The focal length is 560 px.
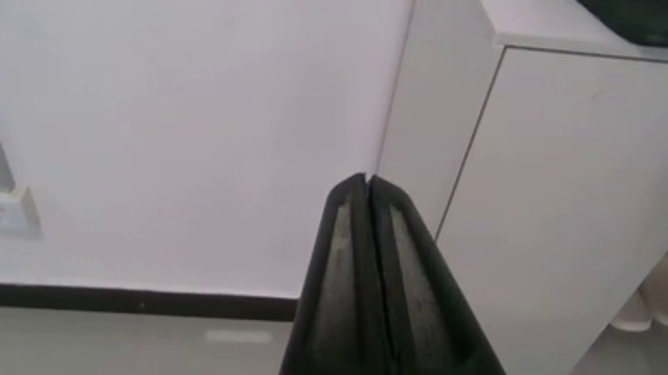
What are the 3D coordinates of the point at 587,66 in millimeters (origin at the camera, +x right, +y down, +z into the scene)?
(185, -88, 415)

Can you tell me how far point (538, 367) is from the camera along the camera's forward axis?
0.718m

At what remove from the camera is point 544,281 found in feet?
1.920

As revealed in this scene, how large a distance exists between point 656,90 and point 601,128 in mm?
46

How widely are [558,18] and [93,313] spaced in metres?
0.925

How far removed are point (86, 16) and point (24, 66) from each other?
0.115 m

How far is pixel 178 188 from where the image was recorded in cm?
84.6

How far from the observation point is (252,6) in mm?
675

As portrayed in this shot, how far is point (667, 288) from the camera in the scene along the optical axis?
0.793 meters

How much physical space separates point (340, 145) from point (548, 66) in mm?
424

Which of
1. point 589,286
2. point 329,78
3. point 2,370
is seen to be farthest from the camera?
point 2,370

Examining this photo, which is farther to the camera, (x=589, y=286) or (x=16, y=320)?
(x=16, y=320)

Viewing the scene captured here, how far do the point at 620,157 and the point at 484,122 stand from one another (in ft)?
0.440

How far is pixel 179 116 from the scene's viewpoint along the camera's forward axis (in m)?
0.765

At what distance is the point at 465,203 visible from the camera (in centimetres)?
49.5

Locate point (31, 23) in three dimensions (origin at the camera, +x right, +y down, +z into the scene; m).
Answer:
(-0.365, -0.198, 0.671)

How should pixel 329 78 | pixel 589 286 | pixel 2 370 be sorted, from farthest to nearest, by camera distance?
pixel 2 370
pixel 329 78
pixel 589 286

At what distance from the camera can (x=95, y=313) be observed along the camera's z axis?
3.325 feet

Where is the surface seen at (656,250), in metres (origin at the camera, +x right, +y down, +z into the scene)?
(0.324, 0.063, 0.562)

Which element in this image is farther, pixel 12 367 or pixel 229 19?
pixel 12 367

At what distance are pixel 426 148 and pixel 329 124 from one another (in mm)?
237

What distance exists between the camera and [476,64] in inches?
17.03

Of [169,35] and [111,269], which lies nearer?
[169,35]
